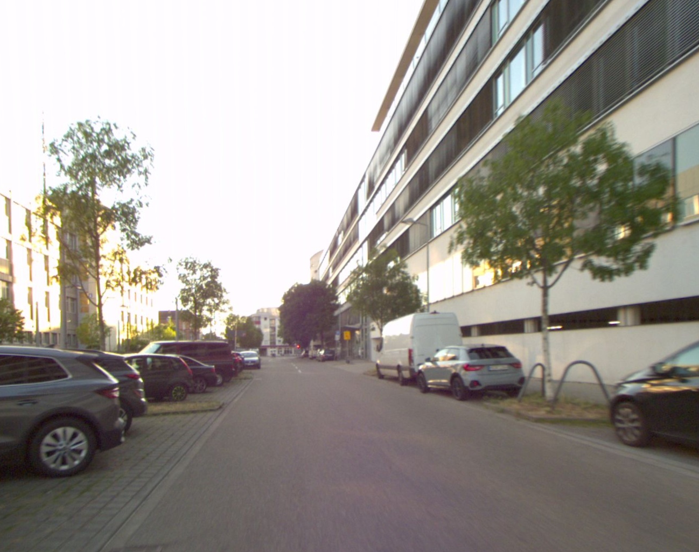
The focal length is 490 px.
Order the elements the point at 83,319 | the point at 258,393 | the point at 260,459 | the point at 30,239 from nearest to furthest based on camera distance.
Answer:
1. the point at 260,459
2. the point at 30,239
3. the point at 258,393
4. the point at 83,319

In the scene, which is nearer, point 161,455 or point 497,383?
point 161,455

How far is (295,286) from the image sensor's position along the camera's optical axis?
201ft

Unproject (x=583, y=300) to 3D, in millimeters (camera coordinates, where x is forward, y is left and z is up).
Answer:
(16340, -7335, -863)

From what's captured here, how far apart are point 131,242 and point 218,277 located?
14758 mm

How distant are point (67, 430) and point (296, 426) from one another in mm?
5172

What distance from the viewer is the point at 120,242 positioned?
12.0 metres

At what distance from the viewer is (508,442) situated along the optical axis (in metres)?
7.85

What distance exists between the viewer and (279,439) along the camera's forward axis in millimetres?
8660

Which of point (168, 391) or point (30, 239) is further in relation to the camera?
point (168, 391)

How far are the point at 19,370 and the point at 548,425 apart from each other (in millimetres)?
8361

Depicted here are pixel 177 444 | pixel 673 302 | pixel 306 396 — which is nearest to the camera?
pixel 177 444

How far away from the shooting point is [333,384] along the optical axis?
20950mm

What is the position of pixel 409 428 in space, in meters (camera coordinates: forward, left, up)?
(9.33, -1.15, -2.98)

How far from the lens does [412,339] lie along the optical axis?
16.9 m

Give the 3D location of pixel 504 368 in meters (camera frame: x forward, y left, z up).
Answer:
(12.39, -3.80, -2.35)

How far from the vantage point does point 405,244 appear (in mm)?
38615

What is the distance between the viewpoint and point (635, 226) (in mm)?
9406

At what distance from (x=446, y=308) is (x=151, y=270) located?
20.2 meters

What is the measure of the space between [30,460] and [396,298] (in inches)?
841

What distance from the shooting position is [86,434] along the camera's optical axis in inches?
220

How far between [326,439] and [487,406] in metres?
5.45
